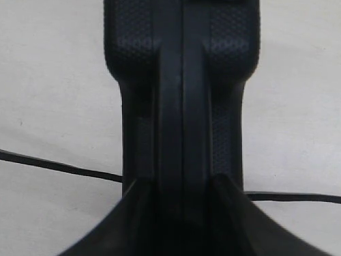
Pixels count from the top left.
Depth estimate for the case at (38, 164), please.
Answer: Looks like 12.6 inches.
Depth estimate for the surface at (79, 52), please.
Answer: Looks like 12.6 inches.
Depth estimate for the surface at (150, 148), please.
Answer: Looks like 5.3 inches.
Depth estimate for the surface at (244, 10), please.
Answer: Looks like 4.5 inches.
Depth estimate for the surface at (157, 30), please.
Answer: Looks like 4.5 inches.
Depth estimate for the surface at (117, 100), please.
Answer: Looks like 12.7 inches.
